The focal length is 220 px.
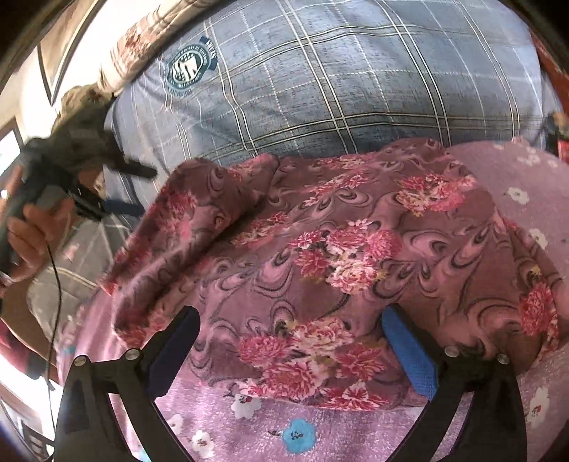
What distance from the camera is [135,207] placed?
0.569 ft

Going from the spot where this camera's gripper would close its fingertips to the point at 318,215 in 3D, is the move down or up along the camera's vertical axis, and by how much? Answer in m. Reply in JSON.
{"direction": "up", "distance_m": 0.058}

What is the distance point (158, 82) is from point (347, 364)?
0.579 m

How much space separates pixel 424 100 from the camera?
0.205m

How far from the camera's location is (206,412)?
0.092m

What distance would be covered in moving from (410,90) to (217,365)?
364 mm

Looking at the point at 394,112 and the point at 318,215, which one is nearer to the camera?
the point at 318,215

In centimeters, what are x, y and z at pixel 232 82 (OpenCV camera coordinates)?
(-9.3, -27.1, 28.5)

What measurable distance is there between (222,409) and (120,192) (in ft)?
2.145

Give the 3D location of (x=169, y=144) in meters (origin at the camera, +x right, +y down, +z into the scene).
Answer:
(-0.255, -0.214, 0.385)

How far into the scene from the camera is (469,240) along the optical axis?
98 mm

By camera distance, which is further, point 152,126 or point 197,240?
point 152,126

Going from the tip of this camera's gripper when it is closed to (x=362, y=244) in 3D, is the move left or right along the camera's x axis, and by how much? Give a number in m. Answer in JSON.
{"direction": "right", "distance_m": 0.046}

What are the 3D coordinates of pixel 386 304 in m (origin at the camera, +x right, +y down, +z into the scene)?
(0.051, 0.032, 0.102)

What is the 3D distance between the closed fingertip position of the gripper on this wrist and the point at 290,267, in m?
0.024

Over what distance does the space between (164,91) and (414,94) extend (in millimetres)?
479

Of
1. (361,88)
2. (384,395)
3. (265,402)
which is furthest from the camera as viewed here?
(361,88)

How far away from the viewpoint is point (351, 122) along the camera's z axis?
10.26 inches

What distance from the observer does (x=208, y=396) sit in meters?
0.100

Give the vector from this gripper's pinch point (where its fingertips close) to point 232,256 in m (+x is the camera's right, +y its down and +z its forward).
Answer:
(-0.049, -0.025, 0.055)

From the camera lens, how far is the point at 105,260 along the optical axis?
1.352ft

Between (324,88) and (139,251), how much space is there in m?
0.313

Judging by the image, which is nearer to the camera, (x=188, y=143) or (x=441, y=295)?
(x=441, y=295)

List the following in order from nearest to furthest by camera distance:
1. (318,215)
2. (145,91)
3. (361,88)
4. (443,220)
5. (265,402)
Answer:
(265,402) → (443,220) → (318,215) → (361,88) → (145,91)

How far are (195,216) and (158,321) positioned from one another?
10.2 cm

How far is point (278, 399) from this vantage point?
0.087 m

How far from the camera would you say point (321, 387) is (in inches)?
3.28
